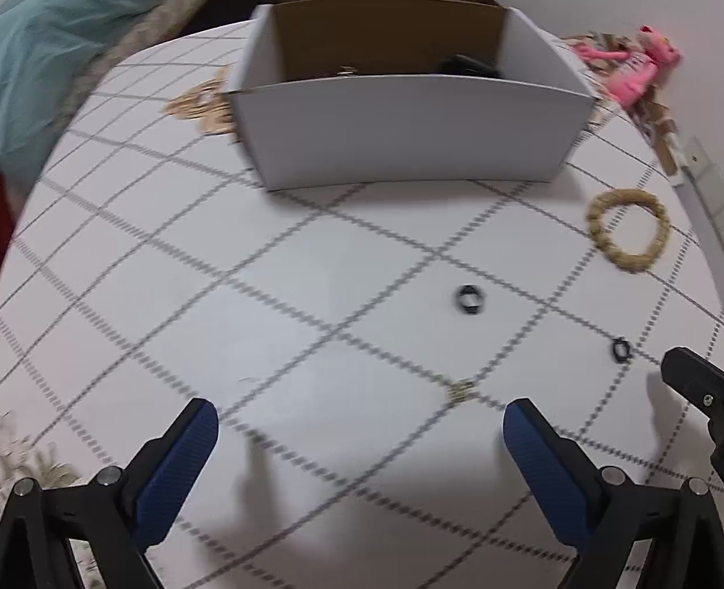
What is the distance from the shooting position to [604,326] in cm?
15.5

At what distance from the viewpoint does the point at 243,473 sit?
0.429 ft

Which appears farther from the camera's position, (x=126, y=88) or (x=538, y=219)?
(x=126, y=88)

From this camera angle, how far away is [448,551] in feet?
0.382

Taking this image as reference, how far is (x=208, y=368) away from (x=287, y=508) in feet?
0.237

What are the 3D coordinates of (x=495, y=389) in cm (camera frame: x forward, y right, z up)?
(14.5, 5.9, -4.2)

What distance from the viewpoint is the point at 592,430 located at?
0.441ft

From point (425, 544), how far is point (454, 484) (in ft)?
0.097

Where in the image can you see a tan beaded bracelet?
[629, 230]

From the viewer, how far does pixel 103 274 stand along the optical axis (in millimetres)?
170

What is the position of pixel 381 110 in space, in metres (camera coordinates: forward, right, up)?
(0.143, 0.009, 0.082)

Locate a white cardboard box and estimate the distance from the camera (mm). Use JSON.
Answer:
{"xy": [408, 133], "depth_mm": 157}

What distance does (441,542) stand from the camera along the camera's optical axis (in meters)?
0.118

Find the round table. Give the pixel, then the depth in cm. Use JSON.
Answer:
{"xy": [299, 368], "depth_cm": 15.0}

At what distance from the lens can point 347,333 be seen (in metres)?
0.156

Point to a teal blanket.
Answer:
[12, 69]

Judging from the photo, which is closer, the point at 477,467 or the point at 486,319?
the point at 477,467

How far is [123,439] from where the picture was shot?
5.25 inches

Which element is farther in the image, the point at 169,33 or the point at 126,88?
the point at 169,33

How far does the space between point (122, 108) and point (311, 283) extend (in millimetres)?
275

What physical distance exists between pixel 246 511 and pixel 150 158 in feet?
0.760
